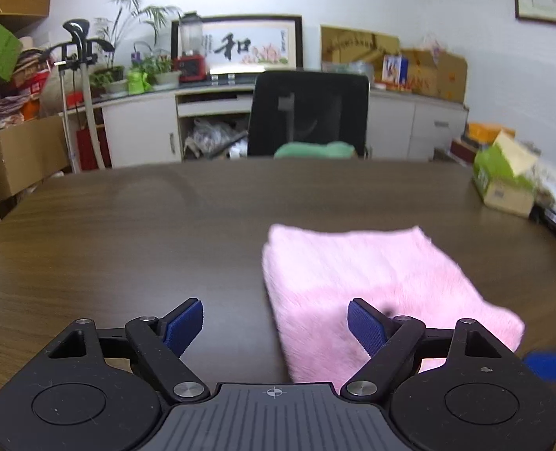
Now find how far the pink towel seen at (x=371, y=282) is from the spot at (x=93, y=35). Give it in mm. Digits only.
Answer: 2025
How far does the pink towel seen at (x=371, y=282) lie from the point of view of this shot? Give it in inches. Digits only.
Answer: 8.3
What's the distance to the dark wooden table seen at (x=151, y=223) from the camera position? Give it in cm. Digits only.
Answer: 30.7
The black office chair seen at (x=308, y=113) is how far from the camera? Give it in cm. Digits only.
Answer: 98.7
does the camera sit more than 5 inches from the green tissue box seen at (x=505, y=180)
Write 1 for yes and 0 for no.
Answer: 1
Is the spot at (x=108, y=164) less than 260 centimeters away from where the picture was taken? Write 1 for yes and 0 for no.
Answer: 1
